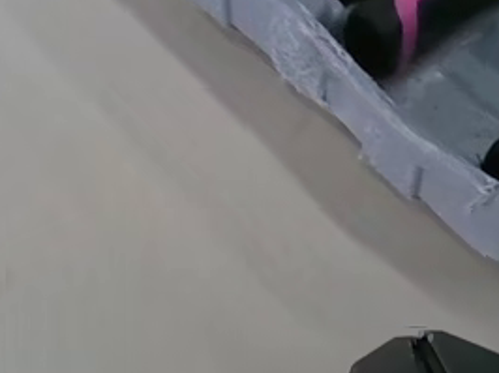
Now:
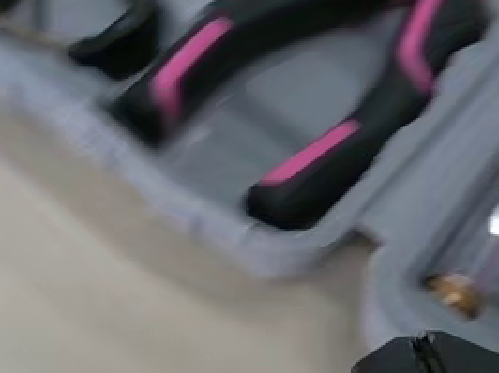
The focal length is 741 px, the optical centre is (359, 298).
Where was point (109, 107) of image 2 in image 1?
[333, 27]
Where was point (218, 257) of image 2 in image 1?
[439, 228]
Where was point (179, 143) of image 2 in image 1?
[410, 80]
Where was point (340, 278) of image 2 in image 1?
out of view
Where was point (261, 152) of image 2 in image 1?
out of view
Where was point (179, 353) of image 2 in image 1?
[373, 341]
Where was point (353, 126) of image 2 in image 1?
out of view
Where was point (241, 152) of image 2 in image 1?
[486, 99]
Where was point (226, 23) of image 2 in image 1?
out of view
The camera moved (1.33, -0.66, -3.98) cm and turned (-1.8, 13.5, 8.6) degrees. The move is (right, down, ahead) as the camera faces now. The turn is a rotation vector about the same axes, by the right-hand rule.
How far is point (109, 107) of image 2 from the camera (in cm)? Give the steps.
Match in image 1: (333, 27)
Lens distortion: small
With the camera's turn undone = (333, 27) rotated by (1.8, -13.5, -8.6) degrees = (107, 9)
Shift in y = 9 - 107 = -98 px
Pixels from centre = 9 - 298 = -289 px
Depth = (focal length * move down - pixels from centre * move ahead) / shift = (741 * (-0.66) - (-289) * (-3.98)) / (-98) = (-489.06 - 1150.22) / (-98) = -1639.28 / (-98) = 16.7 cm
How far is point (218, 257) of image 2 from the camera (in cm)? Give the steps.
Match in image 1: (439, 228)
Lens distortion: small
With the camera's turn undone = (439, 228) rotated by (1.8, -13.5, -8.6) degrees = (251, 206)
Shift in y = 206 - 257 = -51 px
Pixels from centre = 206 - 298 = -92 px
Depth = (focal length * move down - pixels from centre * move ahead) / shift = (741 * (-0.66) - (-92) * (-3.98)) / (-51) = (-489.06 - 366.16) / (-51) = -855.22 / (-51) = 16.8 cm
